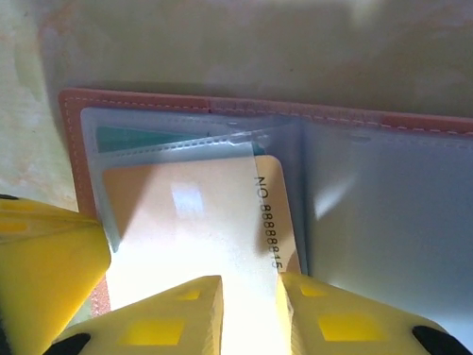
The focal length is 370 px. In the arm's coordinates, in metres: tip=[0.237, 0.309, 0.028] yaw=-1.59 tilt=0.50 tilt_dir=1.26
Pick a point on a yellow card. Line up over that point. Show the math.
Yellow card: pixel (194, 223)
Spot straight below the gripper: (269, 268)
Error right in the picture ≈ -0.023 m
Error up in the picture ≈ 0.010 m
Picture right, in the arm's axes = (cos(yaw), sin(yaw)) = (cos(-1.59), sin(-1.59)) = (-0.019, -1.000)
Picture up, in the arm's axes = (-sin(yaw), cos(yaw)) = (1.000, -0.019)
Move = error right × picture right + error up × picture up = -0.023 × (-0.019, -1.000) + 0.010 × (1.000, -0.019) = (0.010, 0.023) m
New position = tip + move = (0.237, 0.309) + (0.010, 0.023) = (0.247, 0.332) m
Distance to move = √(0.010² + 0.023²) = 0.025 m
Lined up to begin with (within 0.02 m)? 0.025 ≥ 0.02, so no
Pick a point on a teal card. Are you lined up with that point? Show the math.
Teal card: pixel (133, 140)
Spot straight below the gripper: (269, 268)
Error right in the picture ≈ -0.045 m
Error up in the picture ≈ 0.033 m
Picture right, in the arm's axes = (cos(yaw), sin(yaw)) = (cos(-1.59), sin(-1.59)) = (-0.019, -1.000)
Picture up, in the arm's axes = (-sin(yaw), cos(yaw)) = (1.000, -0.019)
Move = error right × picture right + error up × picture up = -0.045 × (-0.019, -1.000) + 0.033 × (1.000, -0.019) = (0.034, 0.044) m
New position = tip + move = (0.237, 0.309) + (0.034, 0.044) = (0.271, 0.353) m
Distance to move = √(0.034² + 0.044²) = 0.056 m
Lined up (within 0.02 m)? 0.056 ≥ 0.02, so no
